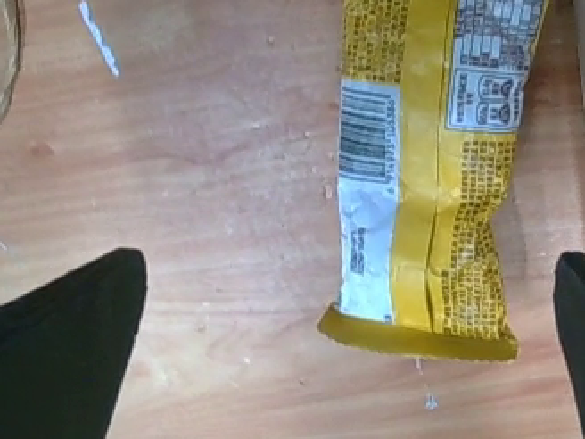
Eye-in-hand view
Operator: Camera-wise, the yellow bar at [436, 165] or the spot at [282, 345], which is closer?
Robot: Closer: the yellow bar at [436, 165]
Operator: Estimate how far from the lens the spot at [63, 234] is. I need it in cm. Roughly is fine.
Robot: I'd estimate 26 centimeters.
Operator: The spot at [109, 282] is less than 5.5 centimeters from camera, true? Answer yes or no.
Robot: No
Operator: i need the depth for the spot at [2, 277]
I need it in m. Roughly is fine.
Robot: Depth: 0.28 meters.
